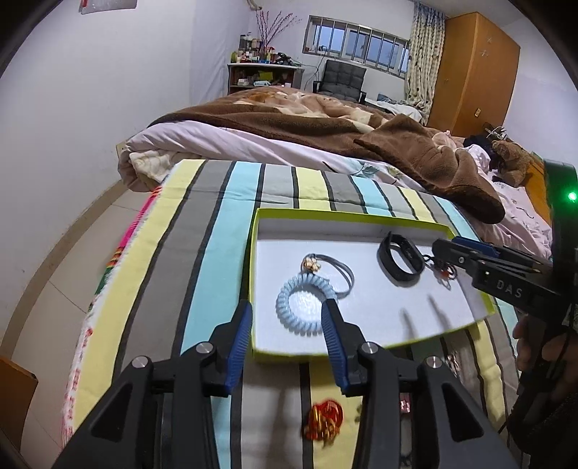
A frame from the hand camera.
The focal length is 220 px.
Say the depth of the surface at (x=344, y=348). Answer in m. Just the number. 0.078
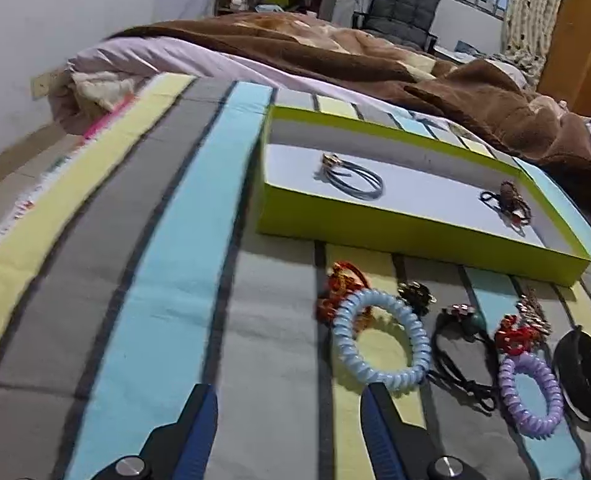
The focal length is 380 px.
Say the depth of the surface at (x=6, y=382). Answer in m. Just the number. 0.121
